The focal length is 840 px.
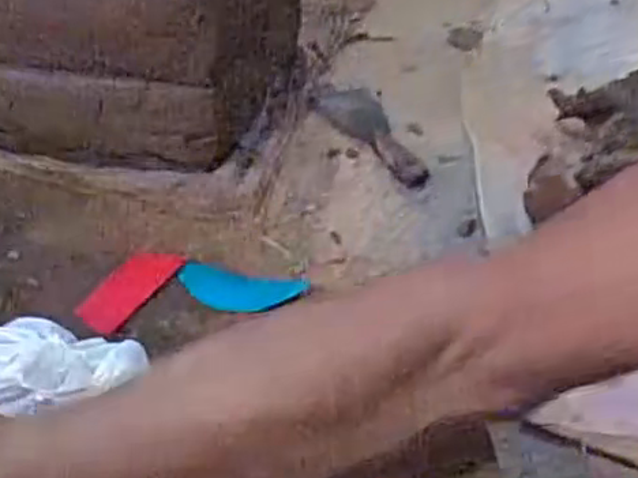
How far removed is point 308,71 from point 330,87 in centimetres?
3.2

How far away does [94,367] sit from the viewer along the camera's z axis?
2.018 feet

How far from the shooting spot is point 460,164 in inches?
34.37

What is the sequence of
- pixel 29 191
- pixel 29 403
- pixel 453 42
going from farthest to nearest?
pixel 453 42, pixel 29 191, pixel 29 403

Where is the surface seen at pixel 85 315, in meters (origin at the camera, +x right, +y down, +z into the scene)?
(-0.209, 0.068, 0.727)

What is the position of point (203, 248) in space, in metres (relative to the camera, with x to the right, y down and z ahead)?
(-0.110, 0.009, 0.793)

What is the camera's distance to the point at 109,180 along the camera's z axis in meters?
0.839

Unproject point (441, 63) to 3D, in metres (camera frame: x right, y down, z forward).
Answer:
(0.129, -0.197, 1.015)

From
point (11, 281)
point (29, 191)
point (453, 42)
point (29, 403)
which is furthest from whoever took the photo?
point (453, 42)

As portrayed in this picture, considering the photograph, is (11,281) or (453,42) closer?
(11,281)

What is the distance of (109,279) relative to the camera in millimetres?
744

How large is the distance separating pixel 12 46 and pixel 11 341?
340 mm

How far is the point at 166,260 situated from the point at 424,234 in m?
0.242

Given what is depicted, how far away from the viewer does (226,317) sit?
721mm

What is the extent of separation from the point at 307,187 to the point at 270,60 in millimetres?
196

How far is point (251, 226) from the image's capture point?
0.810 metres

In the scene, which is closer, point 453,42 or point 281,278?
point 281,278

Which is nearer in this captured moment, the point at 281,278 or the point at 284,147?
the point at 281,278

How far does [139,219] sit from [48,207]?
0.097 m

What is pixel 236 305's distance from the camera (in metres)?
0.731

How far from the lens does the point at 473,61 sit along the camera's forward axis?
1005 millimetres

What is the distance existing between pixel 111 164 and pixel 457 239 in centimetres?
35.6

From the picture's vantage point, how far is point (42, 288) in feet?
2.465
